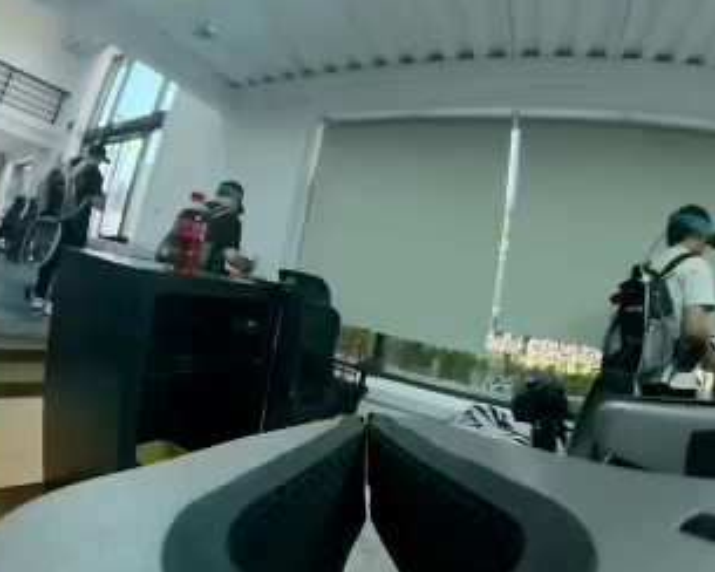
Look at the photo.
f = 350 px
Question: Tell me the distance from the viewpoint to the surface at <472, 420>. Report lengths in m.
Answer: ~1.92 m

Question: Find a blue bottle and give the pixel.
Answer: I'd need a view that shows the blue bottle, and this one doesn't.

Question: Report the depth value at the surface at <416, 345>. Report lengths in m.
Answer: ~2.73 m

